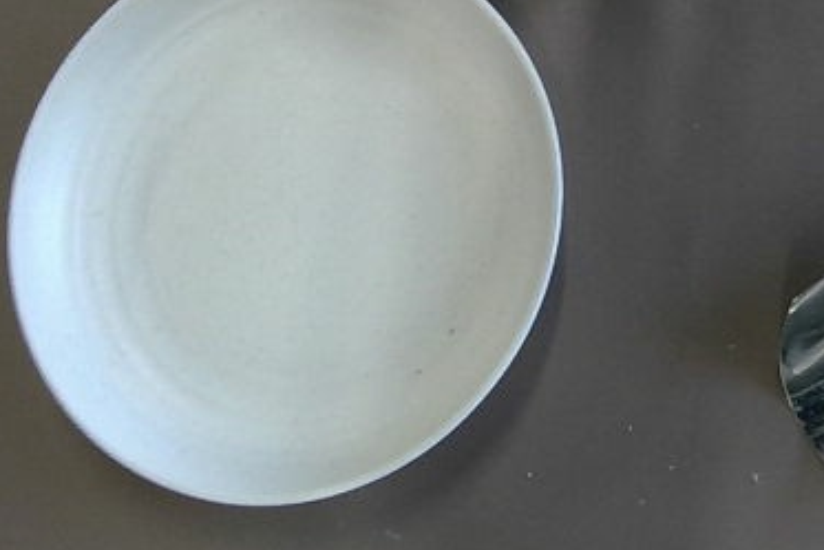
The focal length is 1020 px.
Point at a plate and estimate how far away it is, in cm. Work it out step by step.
Position in the image: (288, 186)
Edges: (76, 423), (492, 8)
Size in the image = sqrt((492 - 76)^2 + (423 - 8)^2) = 588 px
Real size: about 20.4 cm
Depth = focal length * real size / size in the image = 1020 * 20.4 / 588 = 35.4 cm
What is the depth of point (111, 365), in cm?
36.4
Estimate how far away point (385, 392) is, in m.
0.359
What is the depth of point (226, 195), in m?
0.383
